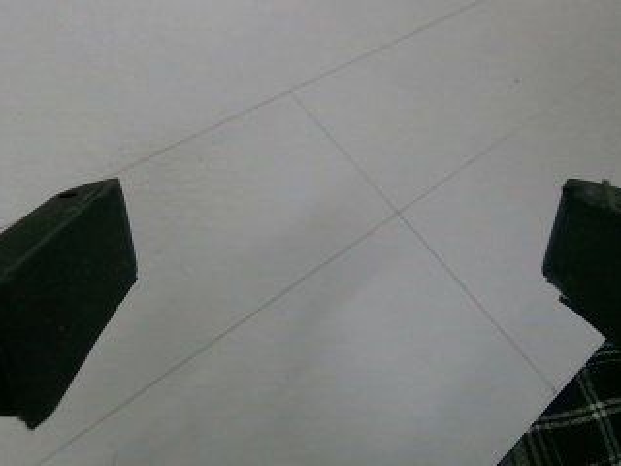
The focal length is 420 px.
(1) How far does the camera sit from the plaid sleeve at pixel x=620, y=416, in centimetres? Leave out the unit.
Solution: 18.5
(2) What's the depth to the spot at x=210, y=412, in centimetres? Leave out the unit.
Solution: 16.3
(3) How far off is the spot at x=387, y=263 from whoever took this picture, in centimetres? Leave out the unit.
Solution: 20.1
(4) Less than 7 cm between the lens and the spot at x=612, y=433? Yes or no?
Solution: No.
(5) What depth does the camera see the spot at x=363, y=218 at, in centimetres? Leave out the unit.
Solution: 20.9
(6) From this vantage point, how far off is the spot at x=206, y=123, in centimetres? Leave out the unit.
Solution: 22.0
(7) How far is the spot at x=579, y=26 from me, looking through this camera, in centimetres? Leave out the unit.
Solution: 30.2
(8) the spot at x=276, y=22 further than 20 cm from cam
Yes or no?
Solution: Yes.
